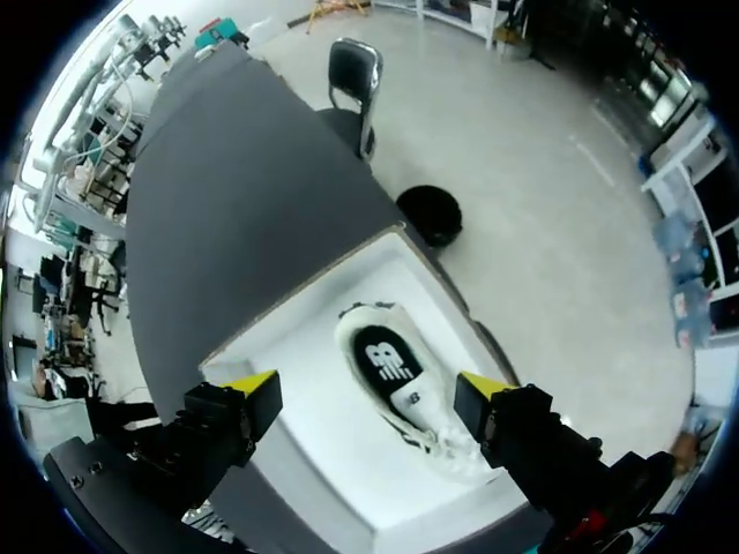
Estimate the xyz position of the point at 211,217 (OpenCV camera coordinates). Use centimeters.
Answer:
(-32.0, -13.3, 40.8)

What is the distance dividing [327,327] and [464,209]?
106.7 centimetres

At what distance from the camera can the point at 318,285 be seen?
252mm

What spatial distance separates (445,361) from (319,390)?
17.7cm

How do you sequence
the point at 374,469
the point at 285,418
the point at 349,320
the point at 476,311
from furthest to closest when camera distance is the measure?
the point at 476,311
the point at 285,418
the point at 374,469
the point at 349,320

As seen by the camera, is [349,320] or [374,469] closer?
[349,320]

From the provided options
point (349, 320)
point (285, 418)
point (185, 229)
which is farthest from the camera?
point (185, 229)

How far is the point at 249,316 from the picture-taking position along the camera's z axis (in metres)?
0.352

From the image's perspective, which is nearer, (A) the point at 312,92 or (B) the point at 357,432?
(B) the point at 357,432

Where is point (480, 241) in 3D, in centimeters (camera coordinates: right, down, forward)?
(54.2, -20.2, 109.2)

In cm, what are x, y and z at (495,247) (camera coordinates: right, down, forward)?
(61.8, -17.5, 107.4)

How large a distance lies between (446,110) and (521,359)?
1574 millimetres

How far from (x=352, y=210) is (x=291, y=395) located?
292mm

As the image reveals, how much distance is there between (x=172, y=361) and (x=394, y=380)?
0.454 metres

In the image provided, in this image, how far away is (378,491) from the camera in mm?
270

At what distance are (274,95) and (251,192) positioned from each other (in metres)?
0.336

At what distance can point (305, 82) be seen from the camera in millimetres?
1500

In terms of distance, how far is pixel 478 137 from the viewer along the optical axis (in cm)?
120.5

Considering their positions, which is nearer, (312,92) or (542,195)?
(542,195)

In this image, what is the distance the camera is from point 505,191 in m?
1.119

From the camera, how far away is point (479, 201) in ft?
3.705

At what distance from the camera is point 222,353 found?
24.5 centimetres

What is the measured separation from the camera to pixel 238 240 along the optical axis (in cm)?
38.4
